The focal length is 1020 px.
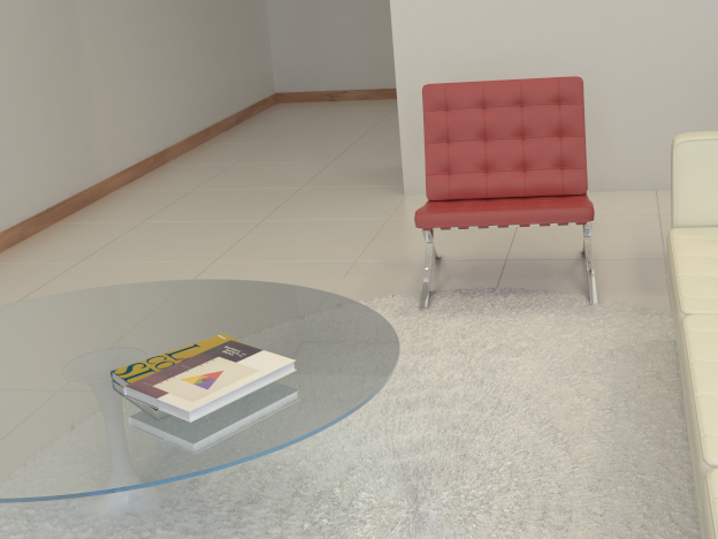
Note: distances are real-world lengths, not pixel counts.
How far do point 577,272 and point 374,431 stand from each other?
1.56 meters

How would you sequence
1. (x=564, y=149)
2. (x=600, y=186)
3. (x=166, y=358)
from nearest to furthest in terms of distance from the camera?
(x=166, y=358) → (x=564, y=149) → (x=600, y=186)

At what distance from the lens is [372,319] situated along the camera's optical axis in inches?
114

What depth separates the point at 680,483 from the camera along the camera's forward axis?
2.67 metres

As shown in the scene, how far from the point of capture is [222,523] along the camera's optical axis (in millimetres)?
2729

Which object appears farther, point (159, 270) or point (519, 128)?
point (159, 270)

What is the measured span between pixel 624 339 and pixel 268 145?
441 centimetres

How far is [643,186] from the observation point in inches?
215

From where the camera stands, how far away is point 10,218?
18.0ft

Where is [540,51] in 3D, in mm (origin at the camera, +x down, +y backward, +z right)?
(-1172, -5362, 973)

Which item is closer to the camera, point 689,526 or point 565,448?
point 689,526

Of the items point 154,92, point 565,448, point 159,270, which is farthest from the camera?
point 154,92

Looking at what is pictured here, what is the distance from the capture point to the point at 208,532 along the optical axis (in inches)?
106

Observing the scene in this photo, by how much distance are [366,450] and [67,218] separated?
3502 mm

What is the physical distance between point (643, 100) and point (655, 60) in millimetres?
223

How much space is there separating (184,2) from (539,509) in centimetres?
580

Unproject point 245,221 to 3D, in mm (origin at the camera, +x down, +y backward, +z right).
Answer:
(-261, -5566, -609)

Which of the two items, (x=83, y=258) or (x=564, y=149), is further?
(x=83, y=258)

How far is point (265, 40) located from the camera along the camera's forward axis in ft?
30.0

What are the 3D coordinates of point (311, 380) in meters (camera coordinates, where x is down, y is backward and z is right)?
(0.27, -2.55, -0.12)

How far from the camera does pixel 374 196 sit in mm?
5855

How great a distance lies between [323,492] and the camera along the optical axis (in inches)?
111

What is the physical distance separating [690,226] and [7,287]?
3108mm
